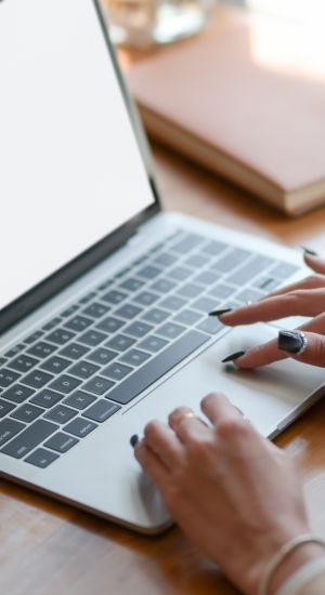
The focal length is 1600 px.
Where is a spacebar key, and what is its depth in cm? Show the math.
Position in the image: (157, 367)
Opposite edges: (112, 399), (203, 333)
Apparent size = √((203 − 112)² + (399 − 333)²) = 112 px
True size ≈ 9.2 cm
Distance = focal length × true size / apparent size = 1600 × 9.2 / 112 = 131.4 cm
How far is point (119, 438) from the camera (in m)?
1.23
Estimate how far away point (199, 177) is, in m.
1.65
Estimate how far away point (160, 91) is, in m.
1.73
